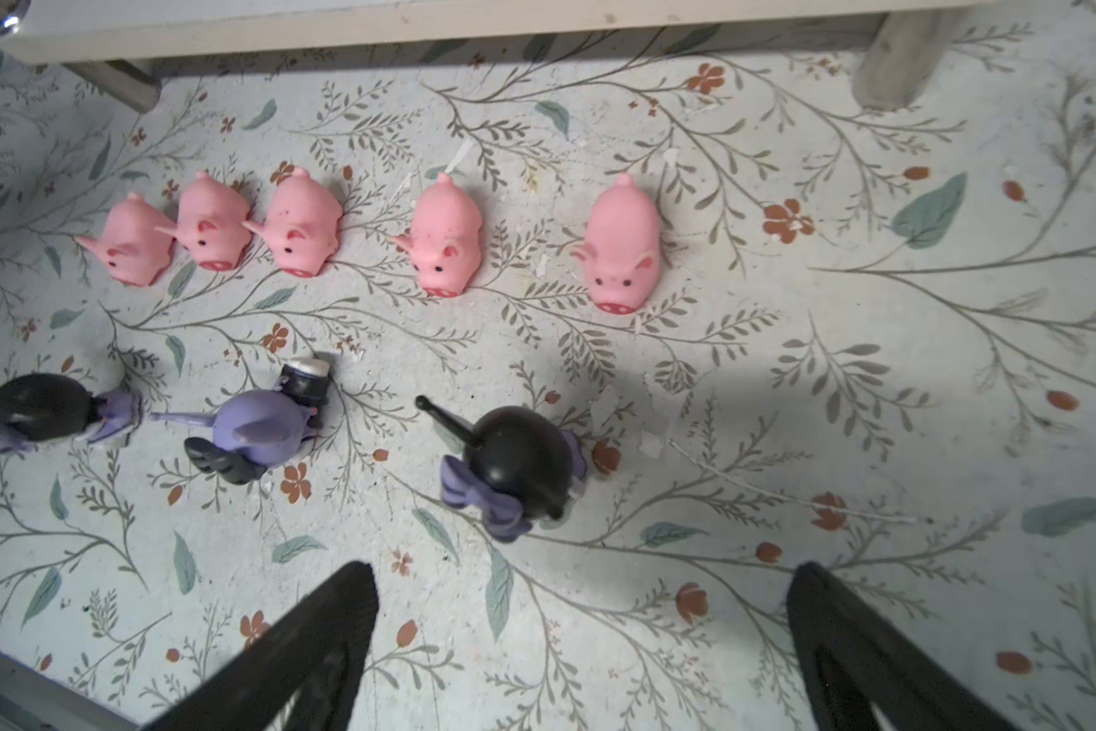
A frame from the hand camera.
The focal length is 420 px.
**Question:** To grasp the pink pig seen at column 619, row 248, what opening width is needed? (Unit: mm)
**Answer:** 32 mm

**Question:** What is the depth value of the pink pig seen at column 619, row 248? (Unit: mm)
**Answer:** 161 mm

